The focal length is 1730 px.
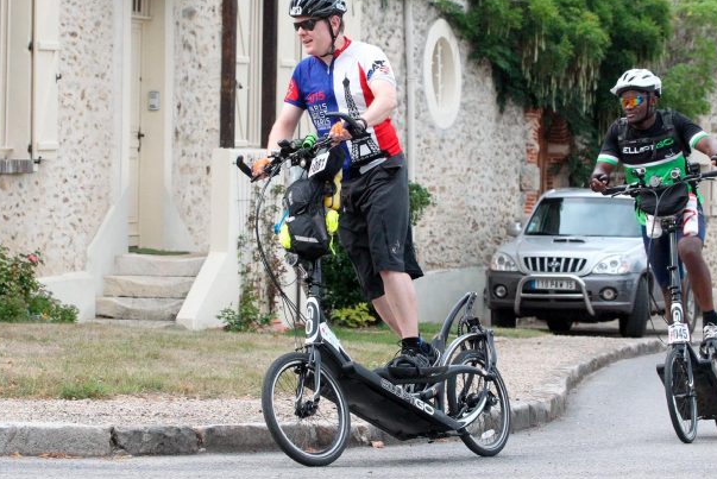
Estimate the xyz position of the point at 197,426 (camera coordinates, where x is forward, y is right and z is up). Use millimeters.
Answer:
(8634, -802, -932)

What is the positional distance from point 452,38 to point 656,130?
13.3 meters

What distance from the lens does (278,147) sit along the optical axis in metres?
7.86

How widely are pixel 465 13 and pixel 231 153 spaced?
312 inches

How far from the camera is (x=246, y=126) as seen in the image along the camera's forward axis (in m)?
18.2

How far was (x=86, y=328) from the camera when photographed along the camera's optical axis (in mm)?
13311

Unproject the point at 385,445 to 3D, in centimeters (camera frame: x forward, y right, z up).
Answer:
(939, 15, -112)

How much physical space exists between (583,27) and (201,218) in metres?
8.17

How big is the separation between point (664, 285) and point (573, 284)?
402 inches

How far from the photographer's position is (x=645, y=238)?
9.75m

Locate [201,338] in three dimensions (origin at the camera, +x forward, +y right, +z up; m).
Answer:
(13.31, -1.21, -0.76)

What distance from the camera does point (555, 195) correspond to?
21.7 m

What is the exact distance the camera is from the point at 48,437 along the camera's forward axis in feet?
27.1

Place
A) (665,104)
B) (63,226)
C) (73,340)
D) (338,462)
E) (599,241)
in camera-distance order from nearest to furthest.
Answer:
(338,462)
(73,340)
(63,226)
(599,241)
(665,104)

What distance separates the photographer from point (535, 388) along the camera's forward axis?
11913 millimetres

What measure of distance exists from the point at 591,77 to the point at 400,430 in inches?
665

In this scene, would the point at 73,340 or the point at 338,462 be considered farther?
the point at 73,340

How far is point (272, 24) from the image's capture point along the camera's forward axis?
54.2 feet

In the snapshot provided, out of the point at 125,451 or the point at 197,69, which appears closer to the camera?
the point at 125,451

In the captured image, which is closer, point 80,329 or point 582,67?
point 80,329

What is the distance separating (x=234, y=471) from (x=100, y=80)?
29.1ft

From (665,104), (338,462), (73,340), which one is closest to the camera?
(338,462)

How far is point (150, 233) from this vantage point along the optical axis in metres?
17.1
